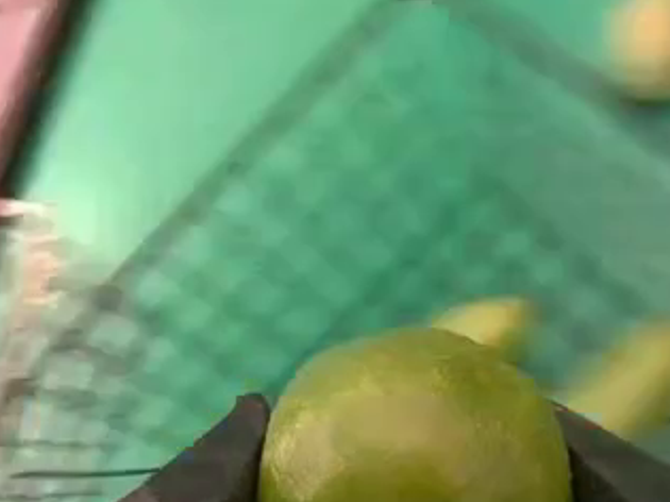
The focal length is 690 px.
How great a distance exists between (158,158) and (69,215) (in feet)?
0.26

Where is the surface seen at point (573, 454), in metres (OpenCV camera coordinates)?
(0.029, 0.025, 0.083)

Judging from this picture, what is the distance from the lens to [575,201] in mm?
368

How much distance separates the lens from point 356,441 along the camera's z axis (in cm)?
7.6

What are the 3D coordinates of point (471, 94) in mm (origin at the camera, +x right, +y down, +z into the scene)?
(80, -91, 412)

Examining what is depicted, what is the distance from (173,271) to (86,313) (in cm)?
7.2

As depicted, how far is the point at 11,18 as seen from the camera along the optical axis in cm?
59.3

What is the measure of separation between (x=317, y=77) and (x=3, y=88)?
0.918 ft

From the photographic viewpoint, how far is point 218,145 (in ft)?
1.54

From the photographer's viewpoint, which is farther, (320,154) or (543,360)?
(320,154)

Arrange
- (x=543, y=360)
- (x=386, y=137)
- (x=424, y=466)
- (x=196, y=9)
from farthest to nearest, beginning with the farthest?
(x=196, y=9) → (x=386, y=137) → (x=543, y=360) → (x=424, y=466)

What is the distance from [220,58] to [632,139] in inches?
10.95

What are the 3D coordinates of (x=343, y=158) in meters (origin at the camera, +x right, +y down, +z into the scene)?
(0.005, -0.056, 0.429)

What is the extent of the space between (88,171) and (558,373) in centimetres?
35.4

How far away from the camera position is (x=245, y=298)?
0.42 meters

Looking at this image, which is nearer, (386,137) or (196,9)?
(386,137)

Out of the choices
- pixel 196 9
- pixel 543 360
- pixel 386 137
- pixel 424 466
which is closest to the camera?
pixel 424 466

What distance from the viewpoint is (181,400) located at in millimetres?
415

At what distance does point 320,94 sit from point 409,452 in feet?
1.30

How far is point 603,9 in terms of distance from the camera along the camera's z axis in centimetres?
40.0

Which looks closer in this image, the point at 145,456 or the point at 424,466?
the point at 424,466

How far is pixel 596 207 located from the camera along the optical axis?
1.193 feet

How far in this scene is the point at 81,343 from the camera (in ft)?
1.50
